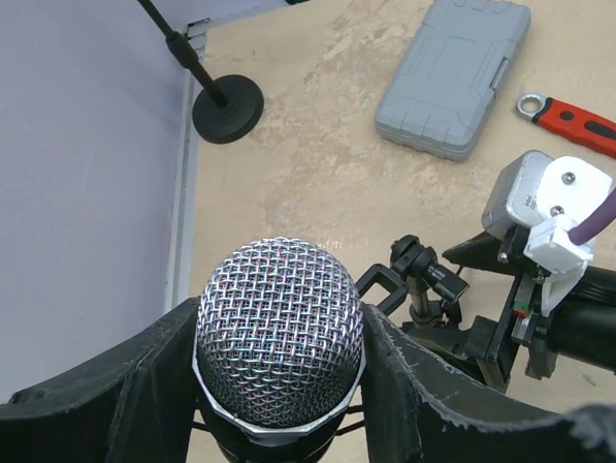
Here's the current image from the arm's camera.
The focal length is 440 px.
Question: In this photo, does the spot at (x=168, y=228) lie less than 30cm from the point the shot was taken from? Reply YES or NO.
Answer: NO.

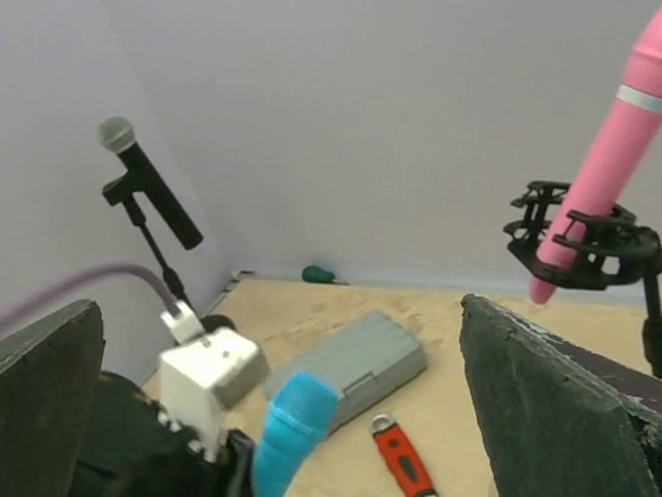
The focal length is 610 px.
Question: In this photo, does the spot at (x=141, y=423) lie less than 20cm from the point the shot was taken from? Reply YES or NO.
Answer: NO.

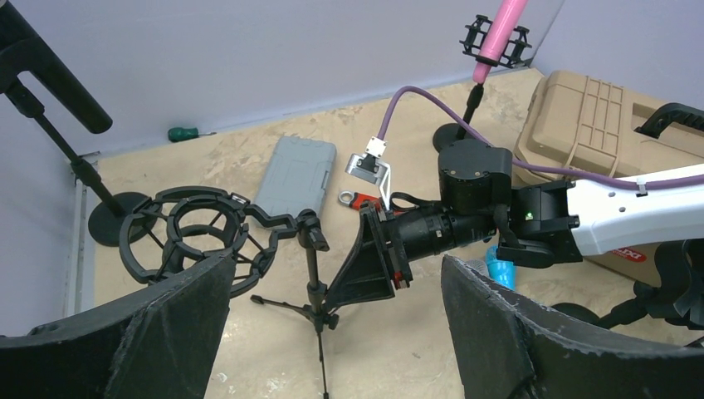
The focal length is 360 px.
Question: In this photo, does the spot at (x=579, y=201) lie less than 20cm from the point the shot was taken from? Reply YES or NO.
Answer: NO.

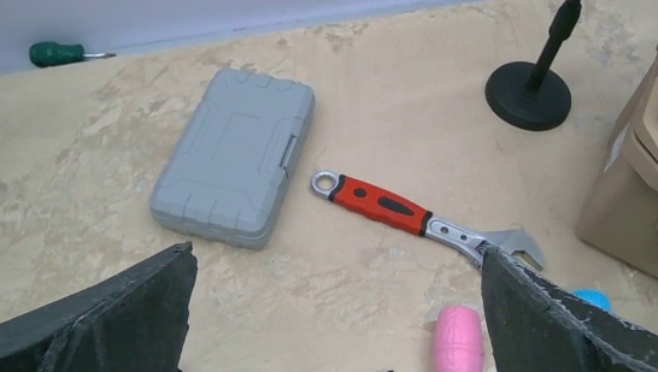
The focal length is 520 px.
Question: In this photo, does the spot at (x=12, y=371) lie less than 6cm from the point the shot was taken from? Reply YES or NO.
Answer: NO.

